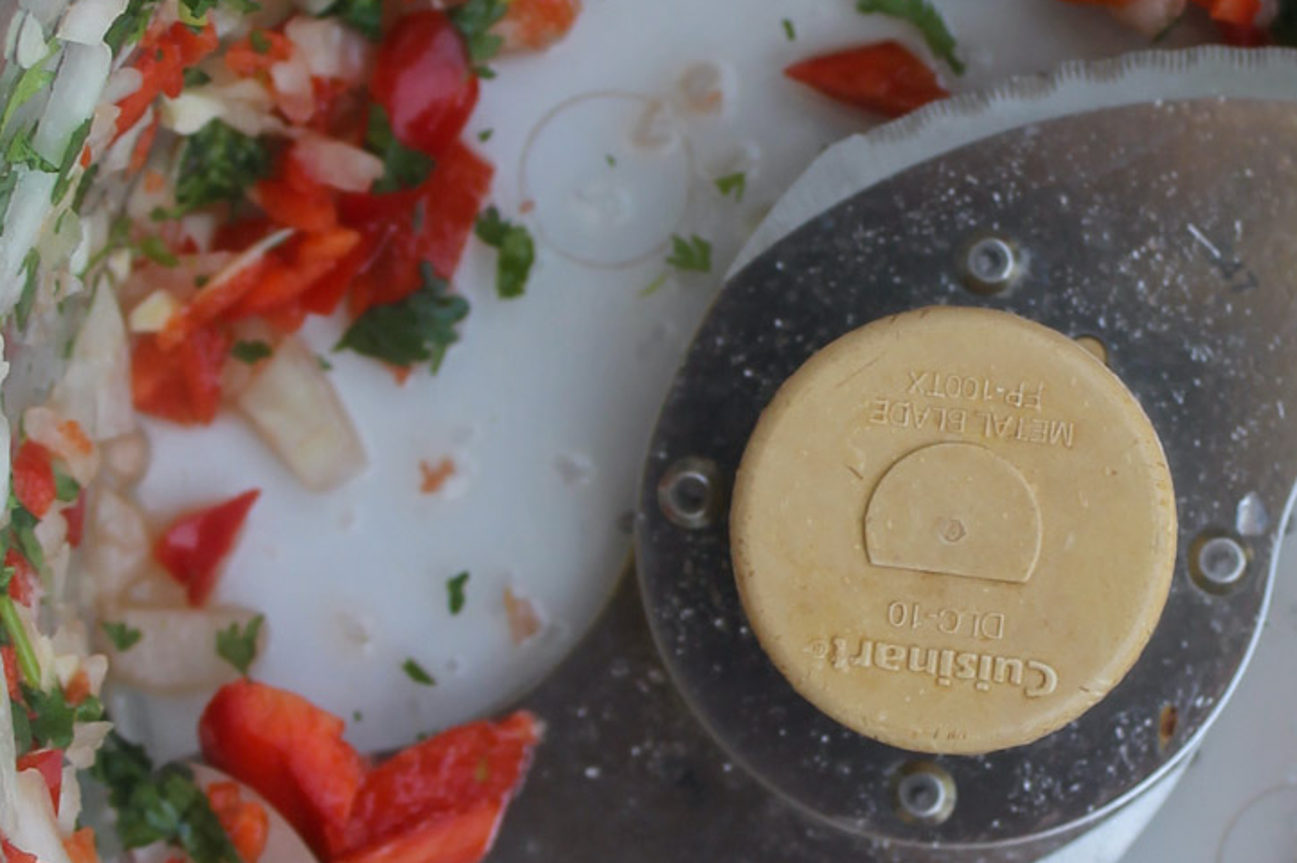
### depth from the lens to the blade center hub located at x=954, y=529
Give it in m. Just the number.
0.31

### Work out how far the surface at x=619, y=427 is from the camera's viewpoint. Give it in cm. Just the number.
33

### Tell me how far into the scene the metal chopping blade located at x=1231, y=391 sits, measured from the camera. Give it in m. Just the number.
0.32

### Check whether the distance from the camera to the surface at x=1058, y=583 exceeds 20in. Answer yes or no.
No.

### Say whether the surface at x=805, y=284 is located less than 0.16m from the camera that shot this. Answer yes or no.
No.

